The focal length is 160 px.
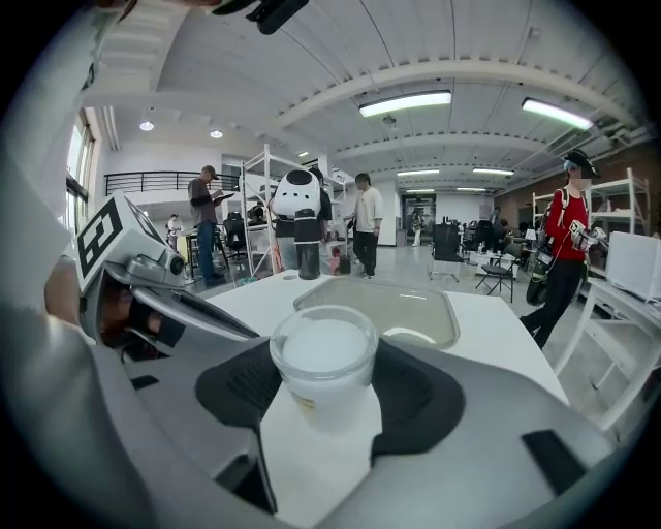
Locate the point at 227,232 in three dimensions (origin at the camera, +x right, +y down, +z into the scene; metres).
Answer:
(-2.481, -0.709, 3.392)

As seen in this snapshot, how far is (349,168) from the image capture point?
4.532 meters

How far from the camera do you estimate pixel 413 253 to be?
4.765m

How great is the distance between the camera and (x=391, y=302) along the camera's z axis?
0.376m

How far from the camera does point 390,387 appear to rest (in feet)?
0.226

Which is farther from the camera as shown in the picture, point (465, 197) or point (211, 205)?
point (465, 197)

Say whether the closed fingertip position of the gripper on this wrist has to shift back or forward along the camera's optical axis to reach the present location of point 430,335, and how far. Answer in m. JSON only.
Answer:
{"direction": "forward", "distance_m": 0.136}

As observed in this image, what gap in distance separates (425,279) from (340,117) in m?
3.363

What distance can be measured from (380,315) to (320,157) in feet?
13.438

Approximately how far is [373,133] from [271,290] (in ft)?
12.633

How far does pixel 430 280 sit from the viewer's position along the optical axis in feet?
8.229

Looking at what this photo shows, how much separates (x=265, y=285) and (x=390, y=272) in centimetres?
299.9

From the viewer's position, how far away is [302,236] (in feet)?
1.761

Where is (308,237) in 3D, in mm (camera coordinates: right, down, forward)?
(-73, -87, 538)

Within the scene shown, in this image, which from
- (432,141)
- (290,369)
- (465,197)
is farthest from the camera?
(465,197)

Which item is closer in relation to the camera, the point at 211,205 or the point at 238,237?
the point at 211,205

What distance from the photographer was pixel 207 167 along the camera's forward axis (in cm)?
172.0

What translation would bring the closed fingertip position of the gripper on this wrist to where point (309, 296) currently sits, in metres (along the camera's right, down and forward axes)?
(-0.049, 0.043, 0.323)

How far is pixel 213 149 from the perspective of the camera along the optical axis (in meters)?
5.566

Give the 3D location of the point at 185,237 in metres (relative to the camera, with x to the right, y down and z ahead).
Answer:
(-2.416, -0.418, 2.053)

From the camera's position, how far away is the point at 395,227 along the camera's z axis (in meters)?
5.850

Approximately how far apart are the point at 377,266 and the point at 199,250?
3.459 meters

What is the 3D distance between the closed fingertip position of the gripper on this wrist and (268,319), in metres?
0.273

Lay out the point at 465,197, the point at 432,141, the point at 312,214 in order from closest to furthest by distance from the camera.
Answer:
the point at 312,214 → the point at 432,141 → the point at 465,197

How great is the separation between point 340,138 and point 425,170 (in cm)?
255.5

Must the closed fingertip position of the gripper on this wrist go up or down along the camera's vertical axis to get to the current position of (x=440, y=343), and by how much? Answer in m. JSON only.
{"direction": "down", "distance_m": 0.086}

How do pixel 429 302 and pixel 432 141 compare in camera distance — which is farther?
pixel 432 141
